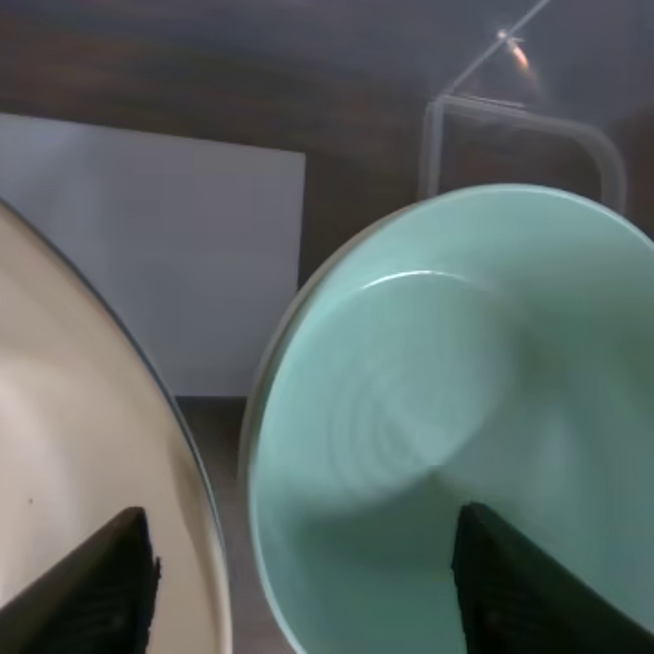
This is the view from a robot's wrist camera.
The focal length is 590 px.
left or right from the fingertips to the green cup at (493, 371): right
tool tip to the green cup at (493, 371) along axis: 8.8 cm
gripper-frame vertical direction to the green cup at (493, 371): down
